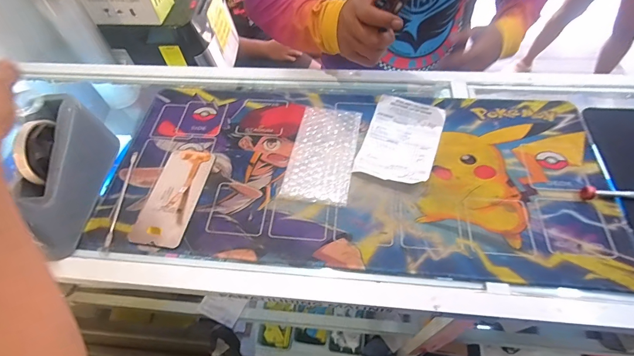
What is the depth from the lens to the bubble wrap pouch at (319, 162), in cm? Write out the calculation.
Edge pixels: (327, 108), (311, 202)
Physical span across the view ≈ 14.0 cm
Span in the image = sqrt((327 - 311)^2 + (202 - 108)^2) = 95 px
Focal length ≈ 340 px
Distance = focal length * physical span / span in the image = 340 * 14.0 / 95 = 50.1 cm
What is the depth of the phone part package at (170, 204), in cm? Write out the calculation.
Edge pixels: (193, 149), (150, 245)
Physical span across the view ≈ 14.8 cm
Span in the image = sqrt((193 - 150)^2 + (245 - 149)^2) = 105 px
Distance = focal length * physical span / span in the image = 340 * 14.8 / 105 = 47.9 cm
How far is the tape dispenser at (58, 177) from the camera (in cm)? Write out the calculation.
Edge pixels: (84, 106), (30, 231)
Physical span across the view ≈ 18.0 cm
Span in the image = sqrt((84 - 30)^2 + (231 - 106)^2) = 136 px
Distance = focal length * physical span / span in the image = 340 * 18.0 / 136 = 45.0 cm
